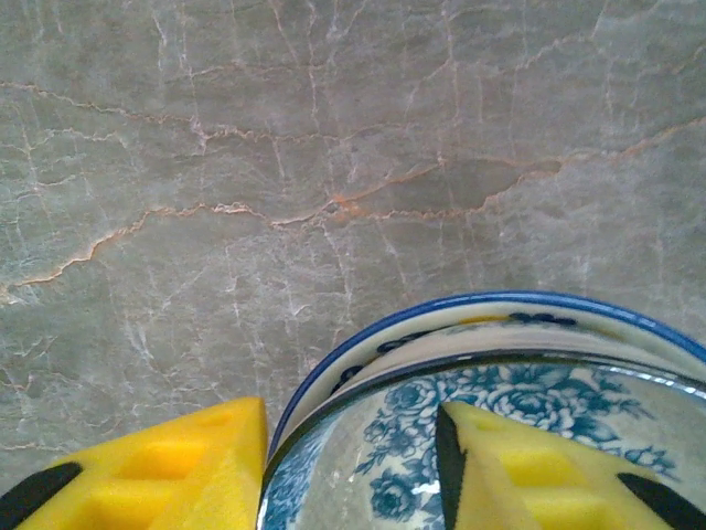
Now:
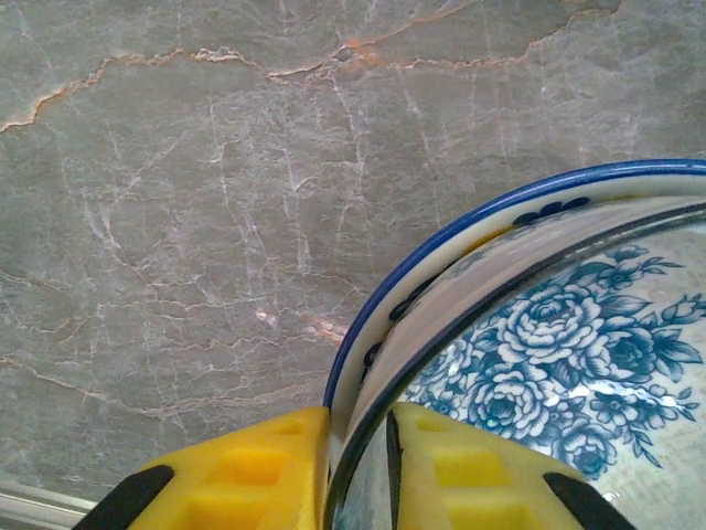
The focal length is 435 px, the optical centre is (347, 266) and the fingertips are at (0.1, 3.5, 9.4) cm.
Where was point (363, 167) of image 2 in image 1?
[351, 297]
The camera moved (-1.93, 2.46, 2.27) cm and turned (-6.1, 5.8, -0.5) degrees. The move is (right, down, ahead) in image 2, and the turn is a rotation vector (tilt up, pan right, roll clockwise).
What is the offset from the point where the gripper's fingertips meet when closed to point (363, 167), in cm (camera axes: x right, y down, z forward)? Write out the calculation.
Match in image 1: (351, 297)
Lens distortion: small
Corrected for the turn = (351, 297) rotated by (6.1, -5.8, 0.5) degrees = (307, 250)
Disparity in y = 250 − 167 = 83 px
Pixels from centre = 250 − 266 = -16 px
Depth = (focal length × move down − pixels from centre × move ahead) ÷ disparity = (435 × 2.46 − (-16) × 2.27) ÷ 83 = (1070.1 − (-36.32)) ÷ 83 = 1106.42 ÷ 83 = 13.3 cm
Right of the camera = (x − centre x) × depth ÷ focal length = (363 − 347) × 13.3 ÷ 435 = 0.5 cm
Down from the camera = (y − centre y) × depth ÷ focal length = (167 − 266) × 13.3 ÷ 435 = -3.0 cm
From the fingertips = (right, down, depth) − fingertips = (0.5, -3.0, 13.3) − (0.1, 3.5, 9.4) = (0.4, -6.5, 3.9) cm
Between the fingers? no
